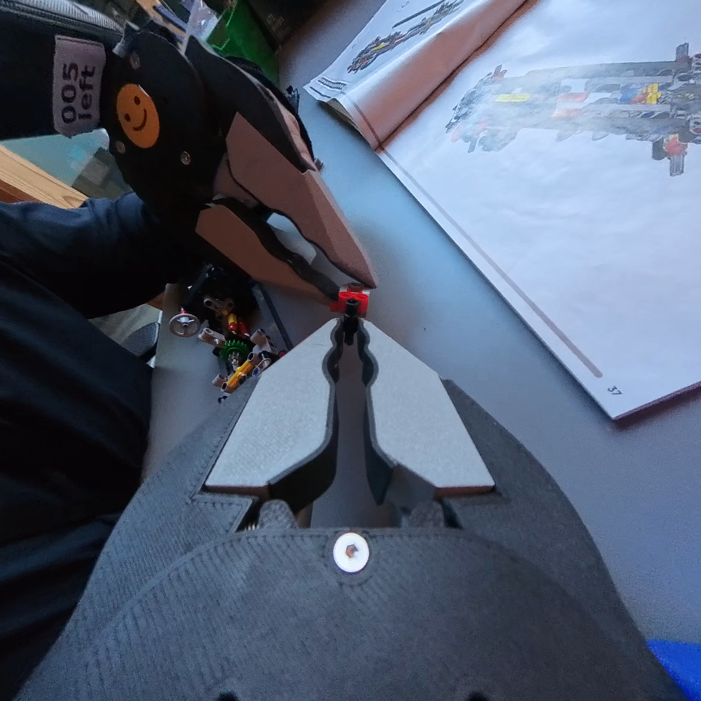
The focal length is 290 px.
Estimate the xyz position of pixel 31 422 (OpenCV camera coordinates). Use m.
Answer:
(-0.241, 0.054, 0.222)

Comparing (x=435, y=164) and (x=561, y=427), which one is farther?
(x=435, y=164)

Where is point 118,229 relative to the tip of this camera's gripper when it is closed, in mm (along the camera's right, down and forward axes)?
(-252, -117, 166)

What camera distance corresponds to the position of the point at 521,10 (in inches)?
8.16

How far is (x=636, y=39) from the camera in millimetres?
148

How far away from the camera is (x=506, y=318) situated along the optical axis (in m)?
0.140

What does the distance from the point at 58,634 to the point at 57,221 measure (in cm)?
36.3

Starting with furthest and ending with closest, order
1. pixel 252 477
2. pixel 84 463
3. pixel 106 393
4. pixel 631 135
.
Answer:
pixel 106 393
pixel 84 463
pixel 631 135
pixel 252 477

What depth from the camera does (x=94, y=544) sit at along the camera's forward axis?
220mm

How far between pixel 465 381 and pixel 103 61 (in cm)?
22.3

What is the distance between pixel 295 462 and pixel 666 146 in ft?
0.626

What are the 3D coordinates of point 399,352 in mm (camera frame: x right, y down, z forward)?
(18, 1, 109)

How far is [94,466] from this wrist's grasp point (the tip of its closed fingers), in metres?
0.267

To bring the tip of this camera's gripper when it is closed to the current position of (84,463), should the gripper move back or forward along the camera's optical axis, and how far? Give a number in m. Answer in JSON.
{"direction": "forward", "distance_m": 0.093}

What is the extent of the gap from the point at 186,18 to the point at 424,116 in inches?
191.34

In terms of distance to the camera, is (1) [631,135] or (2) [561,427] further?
(1) [631,135]

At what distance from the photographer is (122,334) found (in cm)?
265.4

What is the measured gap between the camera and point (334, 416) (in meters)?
0.086

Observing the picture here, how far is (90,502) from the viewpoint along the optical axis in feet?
0.788

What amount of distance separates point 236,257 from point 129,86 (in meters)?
0.088

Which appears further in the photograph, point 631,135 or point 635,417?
point 631,135

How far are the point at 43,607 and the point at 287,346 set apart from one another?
219 millimetres

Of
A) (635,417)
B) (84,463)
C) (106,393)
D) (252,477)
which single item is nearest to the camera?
(252,477)

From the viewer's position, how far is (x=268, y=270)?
0.543 ft

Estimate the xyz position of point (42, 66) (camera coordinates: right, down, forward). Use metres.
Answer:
(-0.116, -0.107, 0.111)

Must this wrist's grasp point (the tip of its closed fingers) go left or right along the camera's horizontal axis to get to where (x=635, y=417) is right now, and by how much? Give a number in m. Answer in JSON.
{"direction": "right", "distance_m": 0.098}

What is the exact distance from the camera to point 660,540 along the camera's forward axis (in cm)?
8.8
